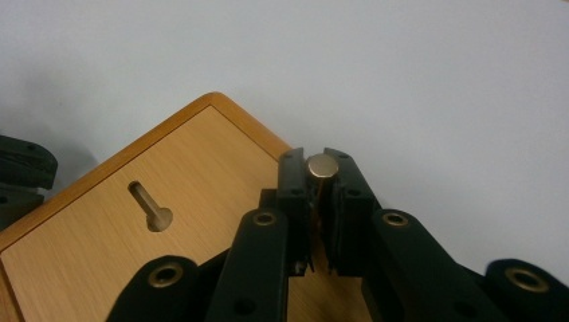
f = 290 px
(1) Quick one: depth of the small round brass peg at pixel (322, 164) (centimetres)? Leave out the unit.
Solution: 9.0
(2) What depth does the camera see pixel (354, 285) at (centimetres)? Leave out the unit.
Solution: 8.4
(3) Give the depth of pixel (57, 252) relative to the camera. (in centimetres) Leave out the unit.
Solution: 11.0
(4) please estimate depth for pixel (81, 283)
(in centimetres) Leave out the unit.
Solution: 10.4
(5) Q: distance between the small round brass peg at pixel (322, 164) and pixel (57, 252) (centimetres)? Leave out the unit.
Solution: 10.5
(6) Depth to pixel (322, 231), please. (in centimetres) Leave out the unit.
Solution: 9.0
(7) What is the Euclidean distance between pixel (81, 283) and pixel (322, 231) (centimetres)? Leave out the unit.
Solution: 8.9
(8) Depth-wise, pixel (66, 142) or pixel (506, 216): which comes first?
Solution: pixel (506, 216)
